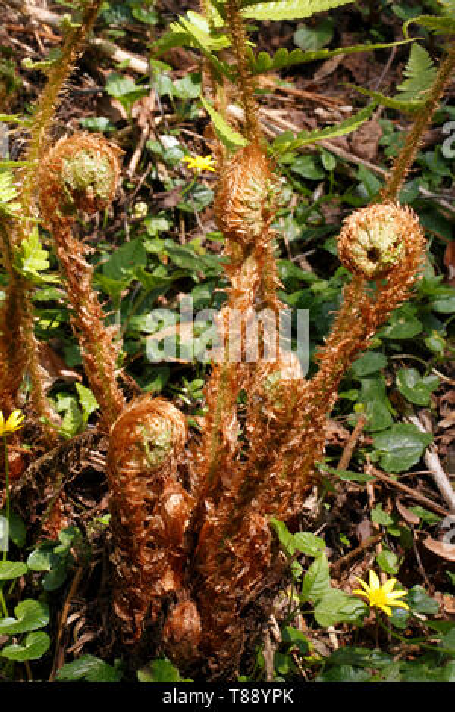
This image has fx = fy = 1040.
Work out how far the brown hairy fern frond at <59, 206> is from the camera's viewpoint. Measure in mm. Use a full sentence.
The distance between the lens and the brown hairy fern frond at <59, 206> is 608 millimeters.

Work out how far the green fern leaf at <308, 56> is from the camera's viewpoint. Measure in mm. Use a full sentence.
The distance between the lens and the green fern leaf at <308, 56> is 597 millimeters.

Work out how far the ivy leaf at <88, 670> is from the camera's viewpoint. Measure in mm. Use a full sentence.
The distance between the lens and the ivy leaf at <88, 670> is 670 millimeters.

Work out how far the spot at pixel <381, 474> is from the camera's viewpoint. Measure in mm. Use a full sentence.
The distance between the lens and the spot at pixel <381, 474> is 873 millimeters.

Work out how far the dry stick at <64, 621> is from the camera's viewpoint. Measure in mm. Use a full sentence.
The distance between the lens and the dry stick at <64, 621> is 720 millimeters.

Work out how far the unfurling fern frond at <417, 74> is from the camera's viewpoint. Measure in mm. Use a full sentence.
The distance between the lens and the unfurling fern frond at <417, 74> is 722 millimeters.

